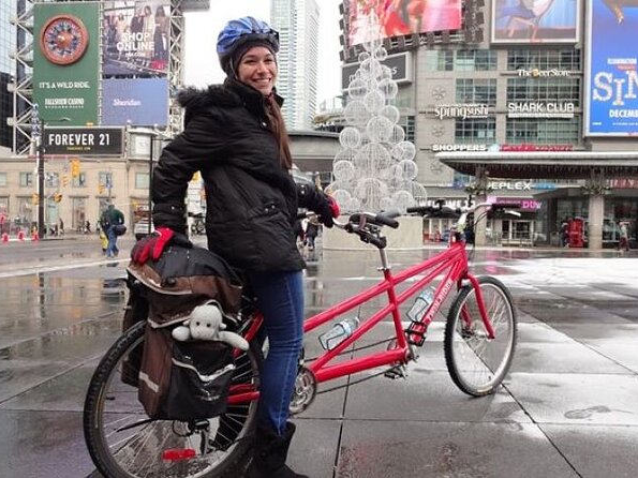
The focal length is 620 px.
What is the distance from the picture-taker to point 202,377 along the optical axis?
262 cm

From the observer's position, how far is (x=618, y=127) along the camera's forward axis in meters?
65.3

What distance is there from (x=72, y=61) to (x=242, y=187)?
274ft

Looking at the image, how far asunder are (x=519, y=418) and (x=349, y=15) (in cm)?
7817

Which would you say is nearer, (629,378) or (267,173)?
(267,173)

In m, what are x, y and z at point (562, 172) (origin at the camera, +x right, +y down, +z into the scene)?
(14.98, -4.12, 38.03)

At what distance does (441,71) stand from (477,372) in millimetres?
70143

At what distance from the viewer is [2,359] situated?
541 cm

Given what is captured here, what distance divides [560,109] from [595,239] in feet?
121

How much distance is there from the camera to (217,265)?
8.84 ft

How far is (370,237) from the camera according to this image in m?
3.52

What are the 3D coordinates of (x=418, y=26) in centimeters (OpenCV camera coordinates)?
(1132, -2416, 7048)

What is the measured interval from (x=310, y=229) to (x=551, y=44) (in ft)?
184

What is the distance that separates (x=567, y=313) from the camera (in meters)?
7.93

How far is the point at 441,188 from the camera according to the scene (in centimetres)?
6907

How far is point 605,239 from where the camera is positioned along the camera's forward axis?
131ft

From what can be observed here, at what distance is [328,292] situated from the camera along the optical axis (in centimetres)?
1022

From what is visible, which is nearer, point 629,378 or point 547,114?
point 629,378

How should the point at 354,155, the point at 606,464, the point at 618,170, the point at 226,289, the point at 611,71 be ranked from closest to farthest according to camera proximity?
the point at 226,289
the point at 606,464
the point at 354,155
the point at 618,170
the point at 611,71

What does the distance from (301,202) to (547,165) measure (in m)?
34.4

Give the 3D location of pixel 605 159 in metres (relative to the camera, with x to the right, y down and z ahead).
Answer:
(16.11, -4.49, 34.73)

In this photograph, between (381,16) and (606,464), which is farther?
(381,16)

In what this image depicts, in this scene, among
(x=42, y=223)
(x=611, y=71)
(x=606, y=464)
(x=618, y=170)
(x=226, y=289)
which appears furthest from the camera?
(x=611, y=71)
